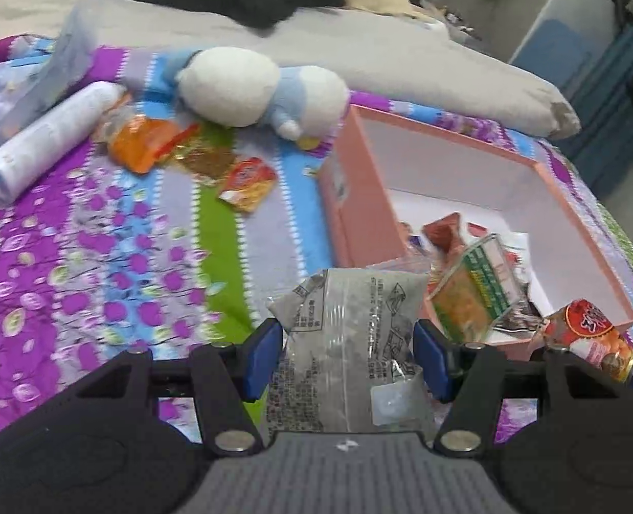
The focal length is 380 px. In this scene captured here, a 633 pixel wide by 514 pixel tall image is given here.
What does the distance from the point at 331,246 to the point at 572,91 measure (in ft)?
8.215

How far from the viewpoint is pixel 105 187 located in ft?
1.215

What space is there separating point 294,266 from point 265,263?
0.099ft

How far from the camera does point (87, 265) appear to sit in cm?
30.8

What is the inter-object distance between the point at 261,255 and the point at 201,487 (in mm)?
342

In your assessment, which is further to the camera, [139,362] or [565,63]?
[565,63]

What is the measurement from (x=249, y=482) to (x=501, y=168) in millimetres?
580

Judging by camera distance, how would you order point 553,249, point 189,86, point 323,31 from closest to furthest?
1. point 189,86
2. point 553,249
3. point 323,31

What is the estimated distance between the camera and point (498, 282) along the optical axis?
42.0 centimetres

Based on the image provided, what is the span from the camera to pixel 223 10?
2.032 ft

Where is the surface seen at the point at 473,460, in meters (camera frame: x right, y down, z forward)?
(0.026, 0.036, 0.055)

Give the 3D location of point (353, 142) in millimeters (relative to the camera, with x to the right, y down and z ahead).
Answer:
(39, -124, 401)

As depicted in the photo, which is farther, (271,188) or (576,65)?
(576,65)

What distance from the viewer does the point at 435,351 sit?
0.366 ft

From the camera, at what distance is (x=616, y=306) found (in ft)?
1.239

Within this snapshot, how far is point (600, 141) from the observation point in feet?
6.161

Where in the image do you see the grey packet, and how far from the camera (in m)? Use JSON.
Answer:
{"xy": [351, 350], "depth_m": 0.135}

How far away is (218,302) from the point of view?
33.6 cm
